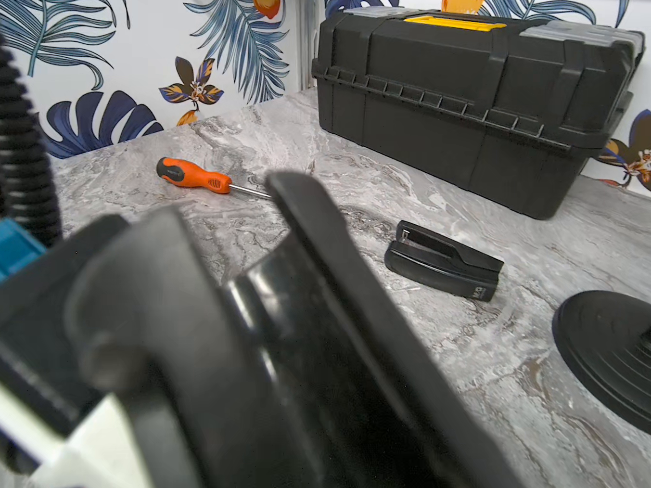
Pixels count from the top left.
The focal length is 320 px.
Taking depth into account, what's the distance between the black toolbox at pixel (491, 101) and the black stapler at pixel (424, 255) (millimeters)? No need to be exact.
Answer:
The direct distance between the black toolbox at pixel (491, 101) and the black stapler at pixel (424, 255) works out to 196 mm.
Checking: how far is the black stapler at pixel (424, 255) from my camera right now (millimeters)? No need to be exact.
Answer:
The depth of the black stapler at pixel (424, 255) is 314 mm.
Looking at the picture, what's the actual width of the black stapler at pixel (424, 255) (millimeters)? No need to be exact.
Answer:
The real-world width of the black stapler at pixel (424, 255) is close to 49 mm.
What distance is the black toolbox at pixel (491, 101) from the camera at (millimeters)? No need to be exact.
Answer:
In this image, the depth of the black toolbox at pixel (491, 101) is roughly 375 mm.
